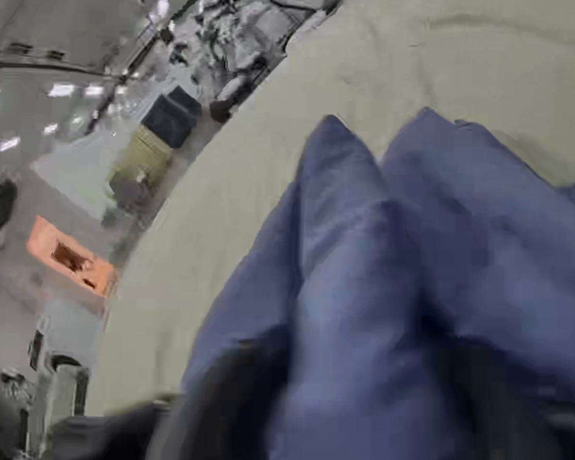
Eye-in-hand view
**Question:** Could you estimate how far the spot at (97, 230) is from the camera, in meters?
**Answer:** 6.215 m.

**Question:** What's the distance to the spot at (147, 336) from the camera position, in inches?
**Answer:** 18.4 in.

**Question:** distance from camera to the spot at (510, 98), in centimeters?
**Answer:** 15.1 cm.

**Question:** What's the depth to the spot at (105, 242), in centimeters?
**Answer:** 638.2 cm.

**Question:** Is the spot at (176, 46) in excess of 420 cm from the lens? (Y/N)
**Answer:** N.

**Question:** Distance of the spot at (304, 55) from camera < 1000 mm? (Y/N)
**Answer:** Y.

